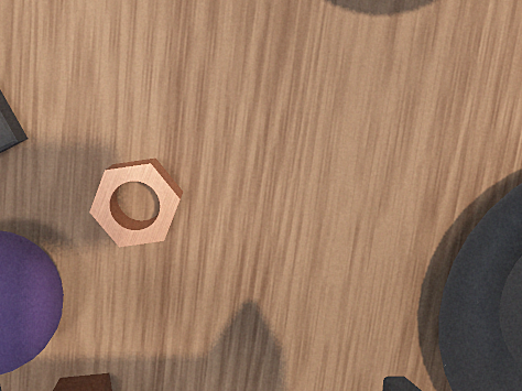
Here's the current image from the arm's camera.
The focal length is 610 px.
need to line up on the spot at (19,163), how much each way
Report lengths in centimetres. Round it.

8 left and 1 up

Is the nut sitting left or right of the fingertips?

left

What is the Euclidean distance from the gripper fingertips to the spot at (408,299)? Report lengths in centimetres. Round it. Just the number.

15

In the approach direction, what's the distance between the fingertips and the nut? Report lengths in centimetres. Round it. Just the number.

11

how far in front of the tool tip is the spot at (19,163), along the approach
Report lengths in centimetres. Round it. Just the number.

13

